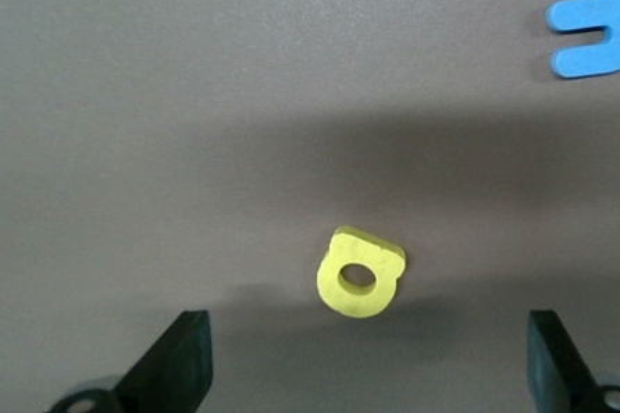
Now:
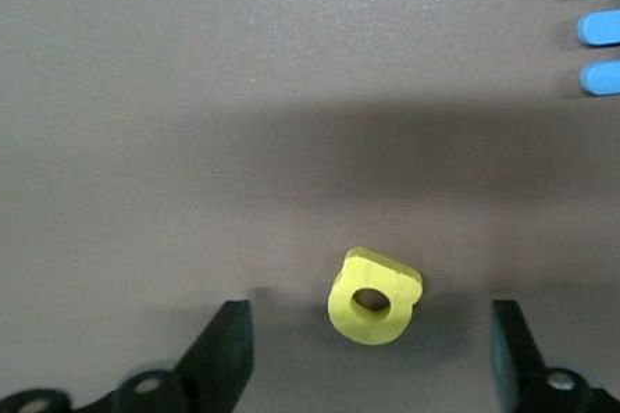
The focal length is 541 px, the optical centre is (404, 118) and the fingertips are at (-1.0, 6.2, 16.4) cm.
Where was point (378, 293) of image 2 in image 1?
[364, 268]
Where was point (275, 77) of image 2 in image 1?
[265, 66]
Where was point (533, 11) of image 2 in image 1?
[505, 1]
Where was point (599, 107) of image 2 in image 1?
[572, 94]
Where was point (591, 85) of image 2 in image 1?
[561, 69]
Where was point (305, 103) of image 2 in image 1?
[293, 91]
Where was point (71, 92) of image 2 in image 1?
[74, 83]
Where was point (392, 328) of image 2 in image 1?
[378, 301]
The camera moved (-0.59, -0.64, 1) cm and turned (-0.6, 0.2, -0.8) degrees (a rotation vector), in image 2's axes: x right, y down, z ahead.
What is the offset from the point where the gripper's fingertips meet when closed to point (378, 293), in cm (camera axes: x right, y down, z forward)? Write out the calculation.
In image 1: (364, 268)
Lens distortion: small
With the camera's turn undone = (364, 268) rotated by (0.6, -0.2, 0.8) degrees = (360, 261)
Parallax in y = 261 - 293 = -32 px
Pixels from centre = 261 - 118 = 143 px
Depth = (focal length * move down - pixels from centre * move ahead) / parallax = (541 * (-0.64) - 143 * 1) / (-32) = (-346.24 - 143) / (-32) = -489.24 / (-32) = 15.3 cm
Right of the camera = (x - centre x) * depth / focal length = (378 - 404) * 15.3 / 541 = -0.7 cm
Down from the camera = (y - centre y) * depth / focal length = (293 - 118) * 15.3 / 541 = 4.9 cm
Offset = (right, down, depth) - fingertips = (-0.7, 4.9, 15.3) - (-1.0, 6.2, 16.4) = (0.3, -1.3, -1.1) cm
If I closed now, would that point be between the fingertips? maybe
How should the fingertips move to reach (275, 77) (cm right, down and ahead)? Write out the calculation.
In image 1: (265, 66)
Lens distortion: small
With the camera's turn undone = (265, 66) rotated by (0.6, -0.2, 0.8) degrees = (264, 58)
Parallax in y = 58 - 77 = -19 px
Pixels from centre = 58 - 118 = -60 px
Depth = (focal length * move down - pixels from centre * move ahead) / parallax = (541 * (-0.64) - (-60) * 1) / (-19) = (-346.24 - (-60)) / (-19) = -286.24 / (-19) = 15.1 cm
Right of the camera = (x - centre x) * depth / focal length = (275 - 404) * 15.1 / 541 = -3.6 cm
Down from the camera = (y - centre y) * depth / focal length = (77 - 118) * 15.1 / 541 = -1.1 cm
Offset = (right, down, depth) - fingertips = (-3.6, -1.1, 15.1) - (-1.0, 6.2, 16.4) = (-2.6, -7.3, -1.3) cm
If I closed now, would that point be between the fingertips? no
